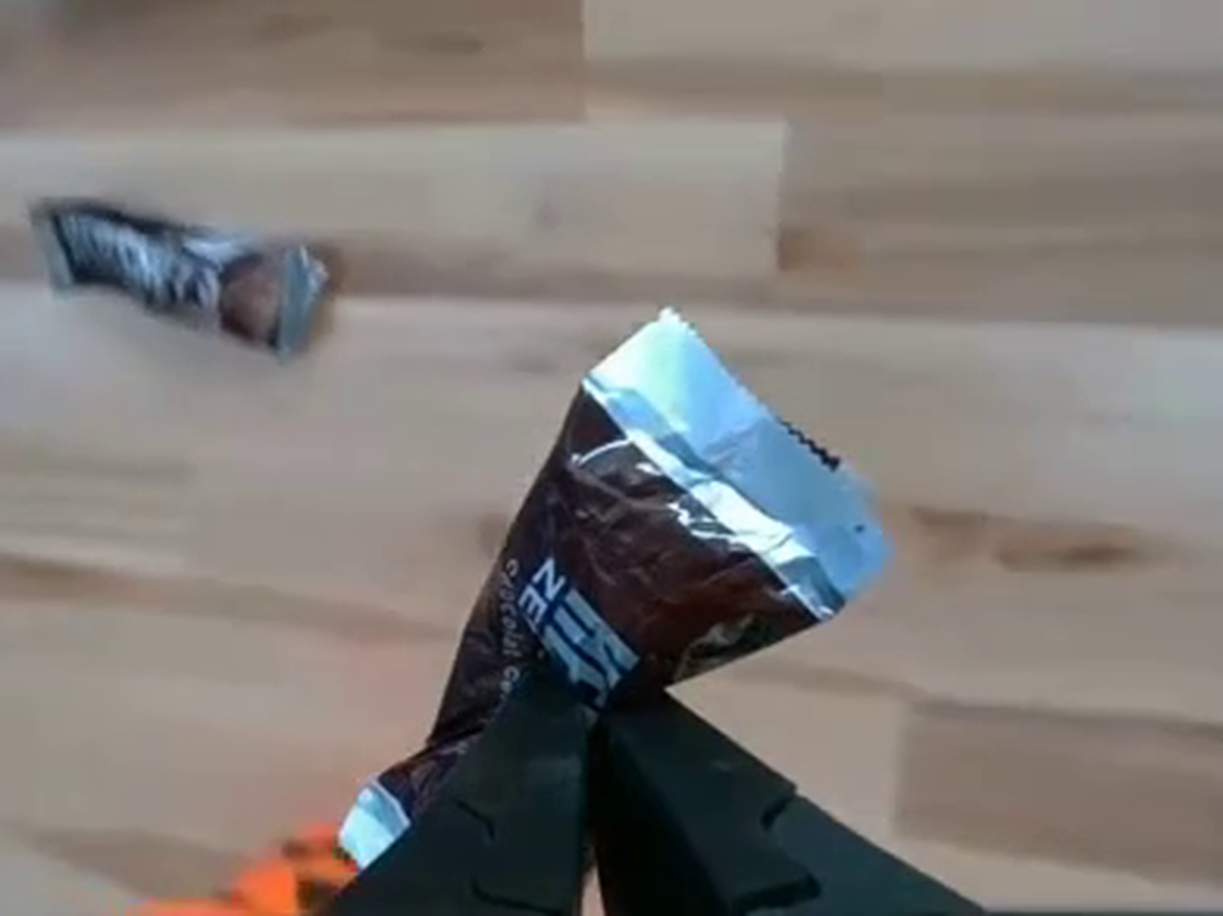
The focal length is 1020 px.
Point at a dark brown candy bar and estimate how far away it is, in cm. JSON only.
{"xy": [236, 282], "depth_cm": 27.4}
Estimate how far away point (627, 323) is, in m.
0.256
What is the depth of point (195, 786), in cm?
33.6
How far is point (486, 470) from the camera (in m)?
0.277
